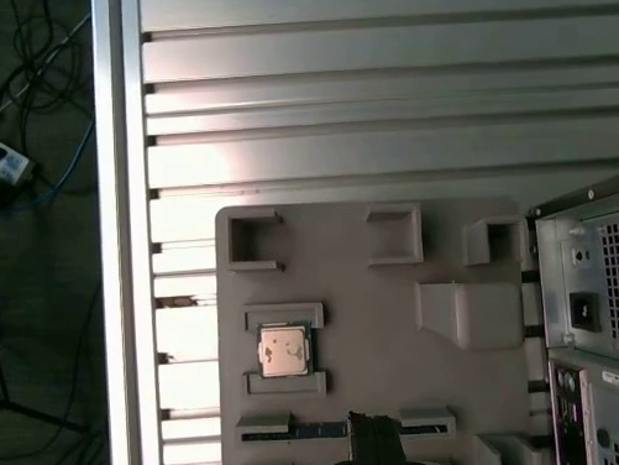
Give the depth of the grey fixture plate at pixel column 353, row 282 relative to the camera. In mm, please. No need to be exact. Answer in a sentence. The grey fixture plate at pixel column 353, row 282 lies at roughly 346 mm from the camera.
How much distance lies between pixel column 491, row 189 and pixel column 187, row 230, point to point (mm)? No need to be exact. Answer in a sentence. Pixel column 491, row 189 and pixel column 187, row 230 are 226 mm apart.
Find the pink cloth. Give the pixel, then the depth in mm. I can't see the pink cloth here.
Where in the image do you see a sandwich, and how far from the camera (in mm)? This image doesn't seem to have a sandwich in it.
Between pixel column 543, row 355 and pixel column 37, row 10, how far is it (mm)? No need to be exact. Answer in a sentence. distance from pixel column 37, row 10 to pixel column 543, row 355 is roughly 1414 mm
